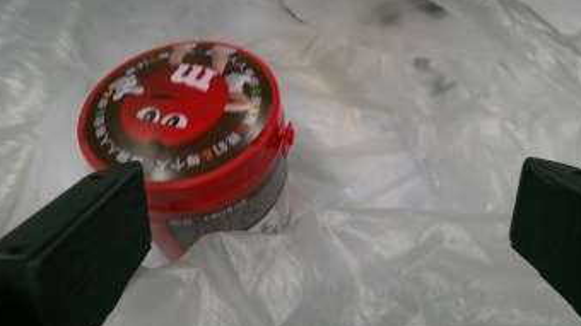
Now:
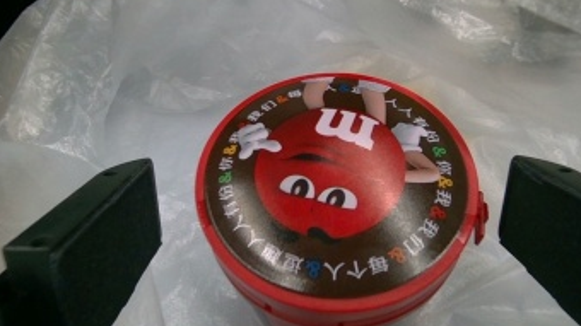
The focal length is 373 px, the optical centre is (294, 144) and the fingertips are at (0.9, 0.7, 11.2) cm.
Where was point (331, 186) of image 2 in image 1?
[171, 114]
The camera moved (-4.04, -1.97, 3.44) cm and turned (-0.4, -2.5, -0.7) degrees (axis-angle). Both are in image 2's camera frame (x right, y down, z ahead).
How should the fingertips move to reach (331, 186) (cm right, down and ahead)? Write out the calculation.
Match in image 1: (171, 114)
Lens distortion: small
With the camera's turn undone = (171, 114) rotated by (0.4, 2.5, 0.7) degrees = (189, 110)
Disparity in x = 189 − 331 = -142 px
Pixels from centre = 189 − 294 = -105 px
Depth = (focal length × move right − pixels from centre × move ahead) ÷ disparity = (373 × (-4.04) − (-105) × 3.44) ÷ (-142) = (-1506.92 − (-361.2)) ÷ (-142) = -1145.72 ÷ (-142) = 8.1 cm
Right of the camera = (x − centre x) × depth ÷ focal length = (331 − 294) × 8.1 ÷ 373 = 0.8 cm
Down from the camera = (y − centre y) × depth ÷ focal length = (186 − 144) × 8.1 ÷ 373 = 0.9 cm
From the fingertips = (right, down, depth) − fingertips = (0.8, 0.9, 8.1) − (0.9, 0.7, 11.2) = (-0.1, 0.2, -3.1) cm
Between the fingers? maybe
